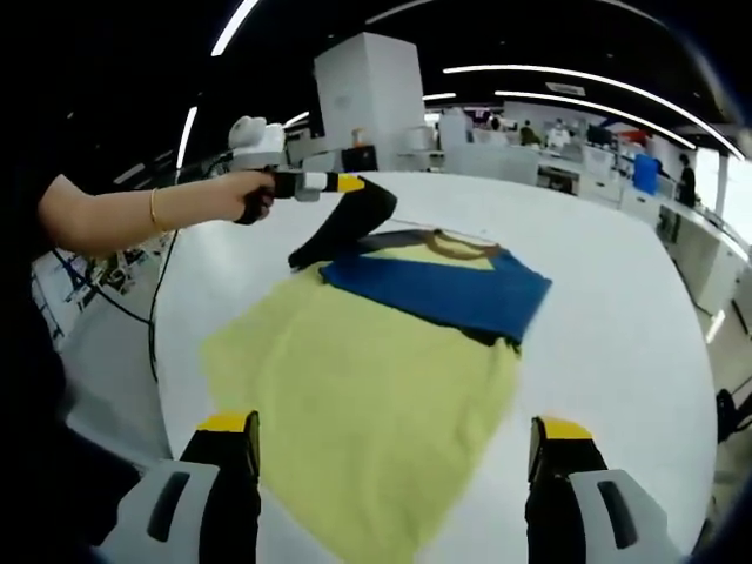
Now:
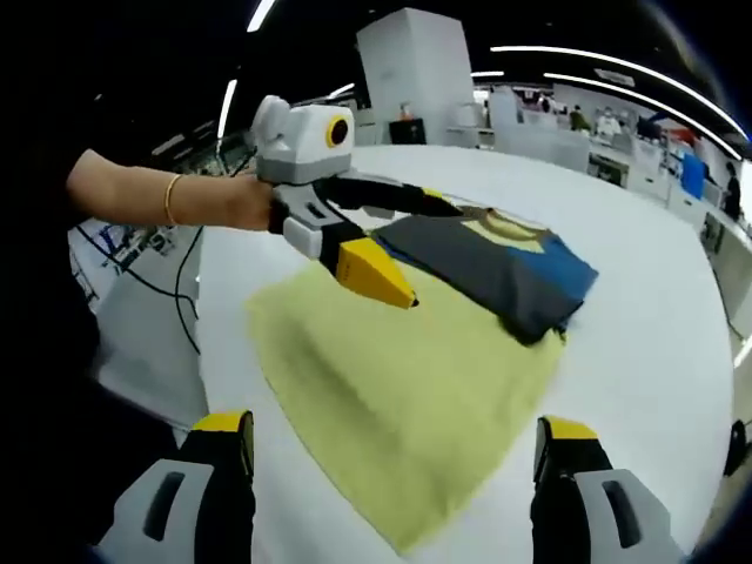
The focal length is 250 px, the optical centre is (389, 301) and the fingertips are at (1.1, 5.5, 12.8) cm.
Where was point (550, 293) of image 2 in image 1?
[503, 306]
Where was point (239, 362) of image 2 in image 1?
[198, 402]
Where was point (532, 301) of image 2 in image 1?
[486, 316]
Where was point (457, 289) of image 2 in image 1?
[408, 313]
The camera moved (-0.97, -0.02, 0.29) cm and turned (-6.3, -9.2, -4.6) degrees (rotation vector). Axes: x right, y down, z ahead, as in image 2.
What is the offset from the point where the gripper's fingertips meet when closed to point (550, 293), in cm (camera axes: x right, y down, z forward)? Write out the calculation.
Match in image 1: (503, 306)
Lens distortion: too large to triangulate
Depth ≈ 24.0 cm
Right of the camera ≈ 18.1 cm
Down from the camera ≈ -1.0 cm
Offset = (right, down, depth) - fingertips = (18.1, -1.0, 24.0) - (1.1, 5.5, 12.8) = (17.0, -6.5, 11.2) cm
Between the fingers? no
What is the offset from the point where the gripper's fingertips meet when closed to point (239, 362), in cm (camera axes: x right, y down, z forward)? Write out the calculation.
Match in image 1: (198, 402)
Lens distortion: too large to triangulate
Depth ≈ 25.5 cm
Right of the camera ≈ -18.1 cm
Down from the camera ≈ 7.3 cm
Offset = (right, down, depth) - fingertips = (-18.1, 7.3, 25.5) - (1.1, 5.5, 12.8) = (-19.2, 1.8, 12.7) cm
Between the fingers? no
